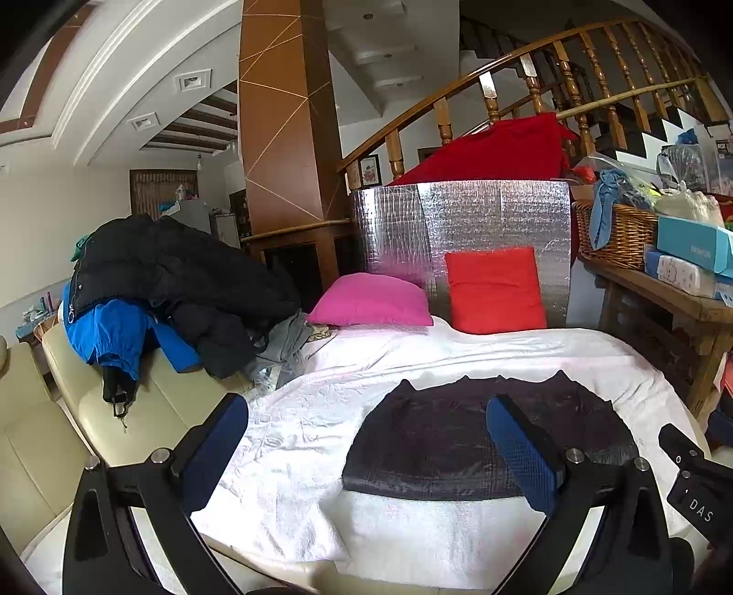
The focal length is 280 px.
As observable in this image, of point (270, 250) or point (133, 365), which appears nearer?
point (133, 365)

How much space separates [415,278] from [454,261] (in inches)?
7.71

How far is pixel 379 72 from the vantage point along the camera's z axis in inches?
104.67

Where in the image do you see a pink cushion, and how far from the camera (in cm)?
[371, 300], 86.0 cm

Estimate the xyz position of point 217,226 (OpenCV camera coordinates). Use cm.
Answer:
(-250.6, -142.4, 416.6)

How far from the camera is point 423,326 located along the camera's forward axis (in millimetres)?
891

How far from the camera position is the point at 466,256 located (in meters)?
1.104

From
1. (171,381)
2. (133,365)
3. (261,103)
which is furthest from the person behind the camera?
(261,103)

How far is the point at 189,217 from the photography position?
3.402 metres

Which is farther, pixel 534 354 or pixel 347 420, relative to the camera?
pixel 534 354

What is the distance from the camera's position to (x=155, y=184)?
2978mm

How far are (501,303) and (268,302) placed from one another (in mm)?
822

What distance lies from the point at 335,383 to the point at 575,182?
3.490 feet

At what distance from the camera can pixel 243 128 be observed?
963 mm

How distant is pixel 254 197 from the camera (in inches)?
41.95

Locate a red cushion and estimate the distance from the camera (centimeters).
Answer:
(495, 289), 100.5 centimeters

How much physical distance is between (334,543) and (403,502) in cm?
13.0

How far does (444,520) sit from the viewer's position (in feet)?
1.056

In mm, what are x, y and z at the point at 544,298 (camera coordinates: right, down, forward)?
(794, -54, 1057)
